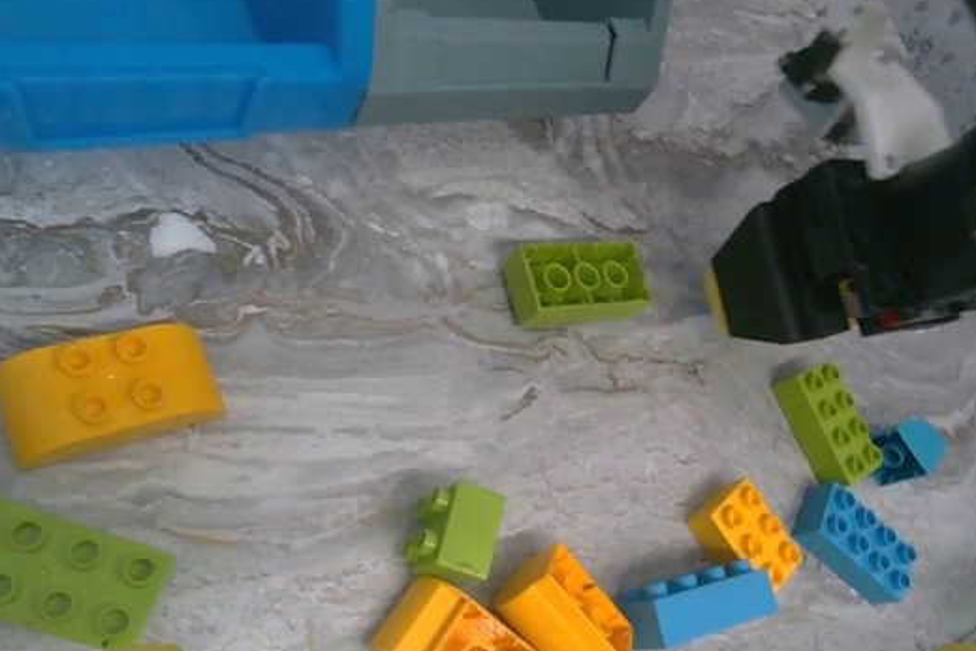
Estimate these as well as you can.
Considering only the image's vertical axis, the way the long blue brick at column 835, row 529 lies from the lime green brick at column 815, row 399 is down.
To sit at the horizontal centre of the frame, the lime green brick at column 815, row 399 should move left.
